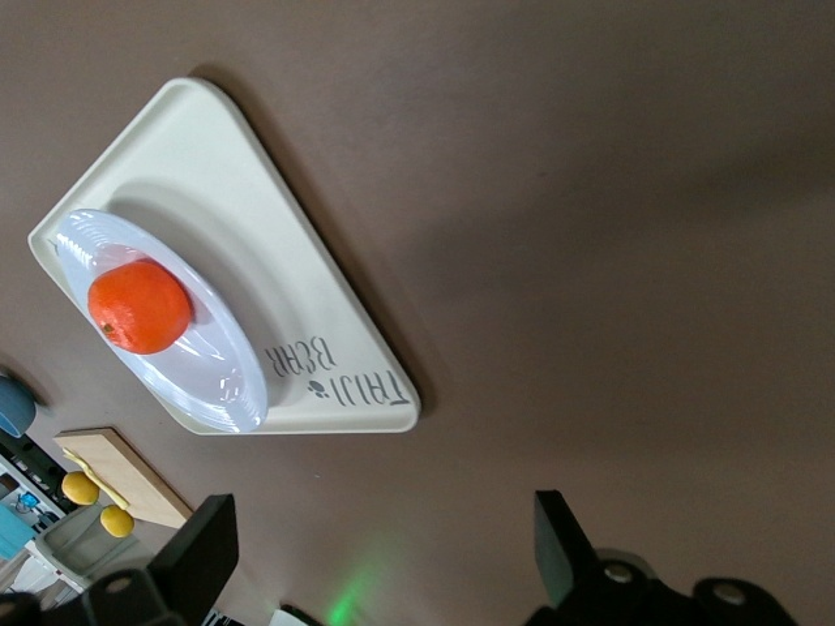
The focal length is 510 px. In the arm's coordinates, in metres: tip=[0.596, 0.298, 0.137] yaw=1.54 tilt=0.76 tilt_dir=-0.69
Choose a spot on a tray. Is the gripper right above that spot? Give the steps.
Tray: at (189, 175)
Spot straight below the gripper: (533, 282)
Error right in the picture: about -0.234 m
Error up in the picture: about 0.012 m
Picture right, in the arm's axes = (cos(yaw), sin(yaw)) = (cos(1.54), sin(1.54)) = (0.031, 1.000)
Picture up, in the arm's axes = (-sin(yaw), cos(yaw)) = (-1.000, 0.031)
Move = error right * picture right + error up * picture up = -0.234 * (0.031, 1.000) + 0.012 * (-1.000, 0.031) = (-0.019, -0.234) m
Goal = tip + move = (0.596, 0.298) + (-0.019, -0.234) = (0.577, 0.064) m
Length of the move = sqrt((-0.019)^2 + (-0.234)^2) = 0.235 m
Lined up (within 0.02 m)? 0.235 >= 0.02, so no
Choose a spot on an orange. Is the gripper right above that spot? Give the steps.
Orange: at (137, 303)
Spot straight below the gripper: (533, 282)
Error right in the picture: about -0.283 m
Error up in the picture: about -0.085 m
Picture right, in the arm's axes = (cos(yaw), sin(yaw)) = (cos(1.54), sin(1.54)) = (0.031, 1.000)
Picture up, in the arm's axes = (-sin(yaw), cos(yaw)) = (-1.000, 0.031)
Move = error right * picture right + error up * picture up = -0.283 * (0.031, 1.000) + (-0.085) * (-1.000, 0.031) = (0.076, -0.286) m
Goal = tip + move = (0.596, 0.298) + (0.076, -0.286) = (0.672, 0.012) m
Length of the move = sqrt(0.076^2 + (-0.286)^2) = 0.296 m
Lined up (within 0.02 m)? 0.296 >= 0.02, so no
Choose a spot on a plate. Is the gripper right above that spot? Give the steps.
Plate: at (210, 374)
Spot straight below the gripper: (533, 282)
Error right in the picture: about -0.278 m
Error up in the picture: about -0.190 m
Picture right, in the arm's axes = (cos(yaw), sin(yaw)) = (cos(1.54), sin(1.54)) = (0.031, 1.000)
Picture up, in the arm's axes = (-sin(yaw), cos(yaw)) = (-1.000, 0.031)
Move = error right * picture right + error up * picture up = -0.278 * (0.031, 1.000) + (-0.190) * (-1.000, 0.031) = (0.181, -0.284) m
Goal = tip + move = (0.596, 0.298) + (0.181, -0.284) = (0.777, 0.014) m
Length of the move = sqrt(0.181^2 + (-0.284)^2) = 0.337 m
Lined up (within 0.02 m)? 0.337 >= 0.02, so no
